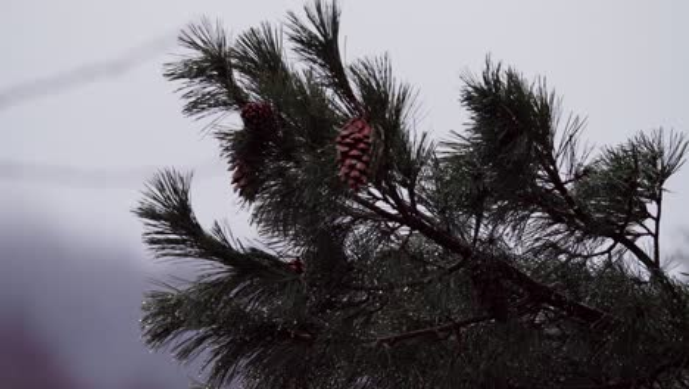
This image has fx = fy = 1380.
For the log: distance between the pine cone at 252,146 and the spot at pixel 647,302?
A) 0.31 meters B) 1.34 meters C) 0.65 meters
C
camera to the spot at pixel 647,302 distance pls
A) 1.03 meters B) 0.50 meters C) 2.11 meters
C
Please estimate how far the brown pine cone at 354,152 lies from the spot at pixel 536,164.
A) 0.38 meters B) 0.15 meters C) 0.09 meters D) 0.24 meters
A
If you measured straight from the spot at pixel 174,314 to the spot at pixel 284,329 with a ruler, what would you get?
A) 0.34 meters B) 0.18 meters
B
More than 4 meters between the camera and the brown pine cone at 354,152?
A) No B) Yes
A
